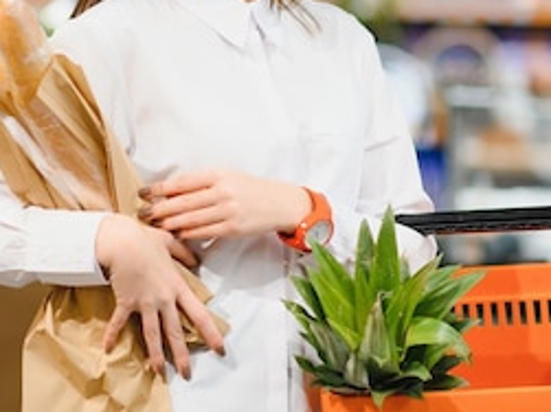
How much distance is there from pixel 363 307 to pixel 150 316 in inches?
9.2

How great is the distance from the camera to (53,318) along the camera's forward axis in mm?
1927

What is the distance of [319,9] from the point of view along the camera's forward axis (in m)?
2.12

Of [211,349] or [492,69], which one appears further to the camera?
[492,69]

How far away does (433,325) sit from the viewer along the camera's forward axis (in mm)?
1798

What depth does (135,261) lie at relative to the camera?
184 cm

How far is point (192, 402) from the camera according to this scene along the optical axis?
75.4 inches

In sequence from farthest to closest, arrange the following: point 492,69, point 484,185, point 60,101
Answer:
1. point 492,69
2. point 484,185
3. point 60,101

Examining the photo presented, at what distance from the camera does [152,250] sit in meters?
1.85

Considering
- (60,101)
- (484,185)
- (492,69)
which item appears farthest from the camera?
(492,69)

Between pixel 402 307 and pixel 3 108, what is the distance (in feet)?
1.59

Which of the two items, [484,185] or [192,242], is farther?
[484,185]

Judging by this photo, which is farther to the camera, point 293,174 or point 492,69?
point 492,69

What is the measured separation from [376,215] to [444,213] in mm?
110

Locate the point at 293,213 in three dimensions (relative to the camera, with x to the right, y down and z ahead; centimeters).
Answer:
(2, 1, 189)

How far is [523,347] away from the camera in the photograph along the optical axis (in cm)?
214

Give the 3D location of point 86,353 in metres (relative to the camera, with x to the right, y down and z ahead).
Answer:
(-0.21, 0.17, 1.91)

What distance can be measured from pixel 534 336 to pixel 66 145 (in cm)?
65

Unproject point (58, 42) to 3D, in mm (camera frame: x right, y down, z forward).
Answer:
(-252, -190, 1975)

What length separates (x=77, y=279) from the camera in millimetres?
1867

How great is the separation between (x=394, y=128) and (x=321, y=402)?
0.40 m

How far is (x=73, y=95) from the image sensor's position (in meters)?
1.84

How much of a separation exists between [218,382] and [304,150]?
0.96 ft
